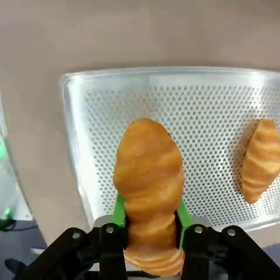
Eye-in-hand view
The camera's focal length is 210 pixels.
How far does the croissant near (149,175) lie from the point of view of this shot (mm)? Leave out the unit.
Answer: 110
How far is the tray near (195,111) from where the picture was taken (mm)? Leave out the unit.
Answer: 287
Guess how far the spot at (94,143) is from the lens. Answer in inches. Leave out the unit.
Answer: 11.8
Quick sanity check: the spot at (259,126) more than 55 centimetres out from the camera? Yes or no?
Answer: no
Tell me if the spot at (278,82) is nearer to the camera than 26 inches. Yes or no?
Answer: yes
